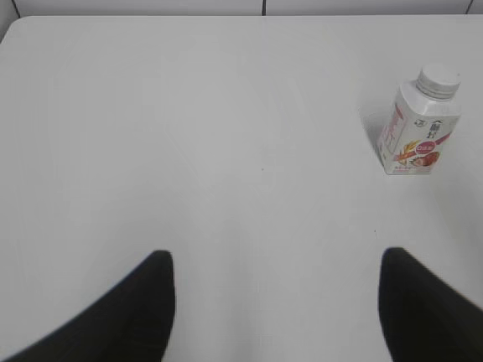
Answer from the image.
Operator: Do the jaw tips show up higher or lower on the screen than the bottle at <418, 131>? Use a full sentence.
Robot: In the shot, the jaw tips appear lower than the bottle at <418, 131>.
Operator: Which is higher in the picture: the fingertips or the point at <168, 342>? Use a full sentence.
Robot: The fingertips are higher in the picture.
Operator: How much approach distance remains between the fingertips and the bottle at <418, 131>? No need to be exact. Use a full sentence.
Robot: Ignoring sideways offset, the bottle at <418, 131> is ahead of the fingertips along the gripper's pointing direction by 264 millimetres.
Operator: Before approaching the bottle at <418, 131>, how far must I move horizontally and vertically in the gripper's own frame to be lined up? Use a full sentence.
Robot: To center the bottle at <418, 131> on the tool axis, the gripper moves 132 millimetres to the right and 35 millimetres down.
